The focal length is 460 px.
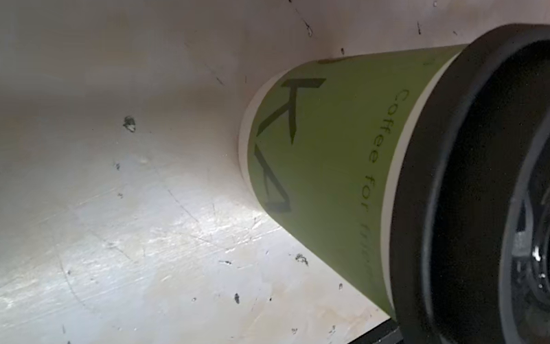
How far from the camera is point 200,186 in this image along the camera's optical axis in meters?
0.183

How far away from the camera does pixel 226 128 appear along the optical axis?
18.3cm

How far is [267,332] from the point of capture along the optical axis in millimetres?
210

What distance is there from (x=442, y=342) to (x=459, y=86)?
0.167 feet

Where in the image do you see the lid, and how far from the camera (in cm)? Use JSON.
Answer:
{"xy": [476, 200], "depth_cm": 8.4}

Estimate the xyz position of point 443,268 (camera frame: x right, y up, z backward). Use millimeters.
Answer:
(34, -18, -89)

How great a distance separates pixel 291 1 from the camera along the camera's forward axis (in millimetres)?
185

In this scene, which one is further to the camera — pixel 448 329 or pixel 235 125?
pixel 235 125

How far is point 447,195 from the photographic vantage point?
0.288ft

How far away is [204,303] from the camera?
193 millimetres

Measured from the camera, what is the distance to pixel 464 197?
85mm

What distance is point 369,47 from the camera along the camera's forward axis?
20.8 centimetres

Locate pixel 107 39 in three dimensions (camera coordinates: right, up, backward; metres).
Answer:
(-0.049, 0.039, -0.159)

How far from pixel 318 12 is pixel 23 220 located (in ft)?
0.394

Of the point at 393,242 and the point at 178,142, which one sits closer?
the point at 393,242

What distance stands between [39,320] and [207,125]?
0.242 ft

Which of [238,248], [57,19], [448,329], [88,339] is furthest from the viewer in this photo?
[238,248]

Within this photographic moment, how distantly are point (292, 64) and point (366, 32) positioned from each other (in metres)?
0.041
